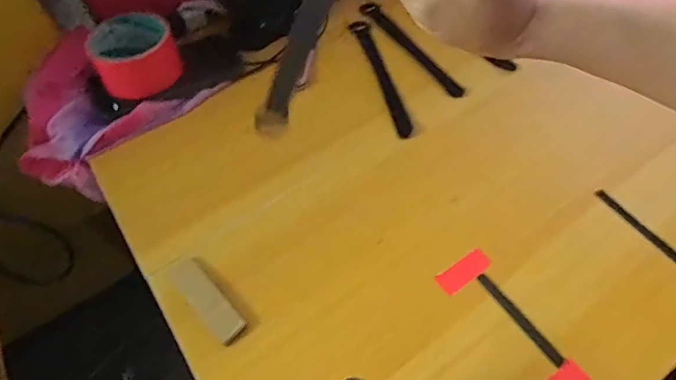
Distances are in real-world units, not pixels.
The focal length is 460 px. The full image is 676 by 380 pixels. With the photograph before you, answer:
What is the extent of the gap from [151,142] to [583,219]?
41.8cm

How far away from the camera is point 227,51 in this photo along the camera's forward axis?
537mm

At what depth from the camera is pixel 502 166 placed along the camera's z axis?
1.444 ft

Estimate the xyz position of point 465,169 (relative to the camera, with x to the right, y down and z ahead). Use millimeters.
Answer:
(122, -19, 440)

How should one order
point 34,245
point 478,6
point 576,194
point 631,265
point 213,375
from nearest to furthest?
point 478,6 → point 213,375 → point 631,265 → point 576,194 → point 34,245

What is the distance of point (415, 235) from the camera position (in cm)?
41.4

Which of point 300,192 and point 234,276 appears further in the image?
point 300,192

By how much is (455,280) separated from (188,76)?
366 millimetres

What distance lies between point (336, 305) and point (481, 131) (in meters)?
0.222

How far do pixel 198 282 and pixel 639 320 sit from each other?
13.78 inches

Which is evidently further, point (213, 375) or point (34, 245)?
point (34, 245)

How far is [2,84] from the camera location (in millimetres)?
601

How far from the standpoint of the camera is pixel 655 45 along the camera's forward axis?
0.874ft

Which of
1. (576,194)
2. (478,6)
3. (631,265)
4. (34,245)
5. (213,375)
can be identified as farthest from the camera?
(34,245)

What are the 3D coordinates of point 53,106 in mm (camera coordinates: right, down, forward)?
(-308, -91, 497)

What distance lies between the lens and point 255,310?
14.72 inches

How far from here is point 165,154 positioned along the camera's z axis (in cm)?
45.8

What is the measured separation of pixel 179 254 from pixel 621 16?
1.193 ft

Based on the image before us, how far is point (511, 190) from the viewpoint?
429 millimetres

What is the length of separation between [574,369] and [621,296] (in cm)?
7.9

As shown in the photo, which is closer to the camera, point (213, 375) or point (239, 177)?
point (213, 375)

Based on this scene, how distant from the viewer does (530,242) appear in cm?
40.2

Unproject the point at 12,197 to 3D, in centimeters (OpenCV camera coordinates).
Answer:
(-38.6, 0.9, 54.5)
